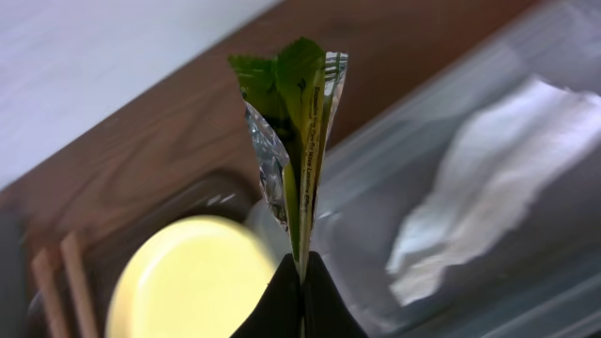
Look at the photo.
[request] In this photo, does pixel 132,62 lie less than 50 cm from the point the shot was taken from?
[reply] Yep
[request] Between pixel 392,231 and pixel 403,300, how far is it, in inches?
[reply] I'd say 2.1 in.
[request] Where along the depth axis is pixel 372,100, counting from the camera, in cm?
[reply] 28.8 cm or so.
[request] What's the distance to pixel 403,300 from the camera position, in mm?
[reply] It's 236 mm away.
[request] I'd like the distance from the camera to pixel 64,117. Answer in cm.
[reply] About 36.3 cm from the camera.
